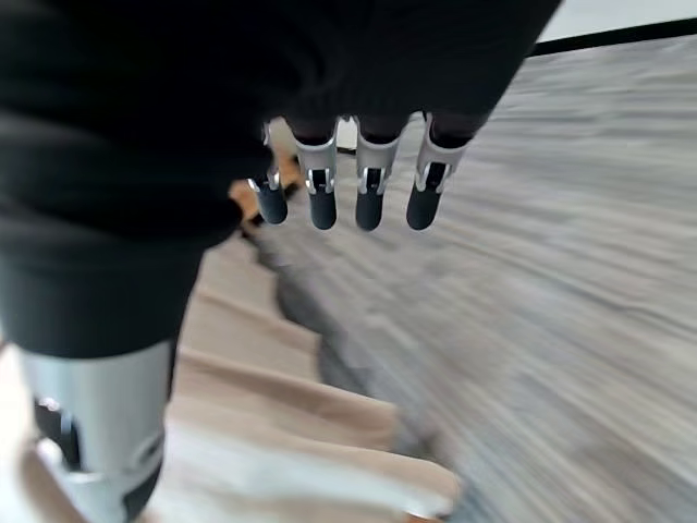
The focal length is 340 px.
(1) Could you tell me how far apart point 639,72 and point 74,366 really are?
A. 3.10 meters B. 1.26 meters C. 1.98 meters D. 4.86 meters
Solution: B.
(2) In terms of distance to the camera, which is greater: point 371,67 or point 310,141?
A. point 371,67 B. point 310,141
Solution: B.
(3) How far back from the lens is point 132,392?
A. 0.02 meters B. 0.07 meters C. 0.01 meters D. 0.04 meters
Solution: B.
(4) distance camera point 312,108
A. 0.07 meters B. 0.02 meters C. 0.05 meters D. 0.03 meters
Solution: A.
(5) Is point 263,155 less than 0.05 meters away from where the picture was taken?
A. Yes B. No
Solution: B.
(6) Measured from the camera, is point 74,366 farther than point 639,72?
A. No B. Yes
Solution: A.
